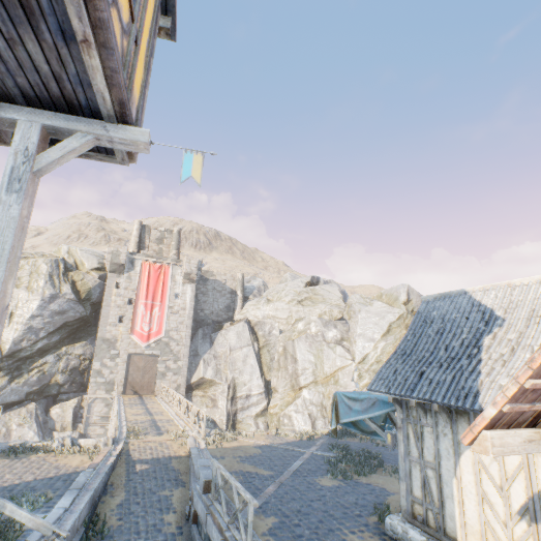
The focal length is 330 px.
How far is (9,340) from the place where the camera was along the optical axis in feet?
91.6

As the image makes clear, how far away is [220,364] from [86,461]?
23816 mm

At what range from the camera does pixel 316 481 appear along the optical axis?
38.8 feet

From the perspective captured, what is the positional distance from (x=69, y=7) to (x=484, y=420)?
557 centimetres

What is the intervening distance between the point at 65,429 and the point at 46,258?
1828 centimetres

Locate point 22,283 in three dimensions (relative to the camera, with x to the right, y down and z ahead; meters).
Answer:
(-24.06, 1.34, 31.21)

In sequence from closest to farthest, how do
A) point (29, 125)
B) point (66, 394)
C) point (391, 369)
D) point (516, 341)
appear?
point (29, 125), point (516, 341), point (391, 369), point (66, 394)

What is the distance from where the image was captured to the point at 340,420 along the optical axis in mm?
11897

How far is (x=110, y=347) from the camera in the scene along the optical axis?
104 feet

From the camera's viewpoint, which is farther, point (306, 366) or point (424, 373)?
point (306, 366)

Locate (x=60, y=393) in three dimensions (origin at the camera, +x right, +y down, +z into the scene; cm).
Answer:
(-2001, 1174, 3071)

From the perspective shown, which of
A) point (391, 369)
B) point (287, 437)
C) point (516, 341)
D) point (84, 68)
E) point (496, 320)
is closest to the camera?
point (84, 68)

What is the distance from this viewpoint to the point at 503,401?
3.48 m

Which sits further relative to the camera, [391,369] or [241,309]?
[241,309]

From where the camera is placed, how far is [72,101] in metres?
3.82

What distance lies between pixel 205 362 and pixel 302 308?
41.2ft

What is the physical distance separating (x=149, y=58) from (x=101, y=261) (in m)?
36.3

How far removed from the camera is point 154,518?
10.4 metres

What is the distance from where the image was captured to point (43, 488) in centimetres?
975

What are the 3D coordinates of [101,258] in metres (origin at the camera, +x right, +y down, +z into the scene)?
(-19.82, -1.41, 38.17)

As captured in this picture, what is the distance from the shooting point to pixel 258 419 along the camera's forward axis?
3244 cm

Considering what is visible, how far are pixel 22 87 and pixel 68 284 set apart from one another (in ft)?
112
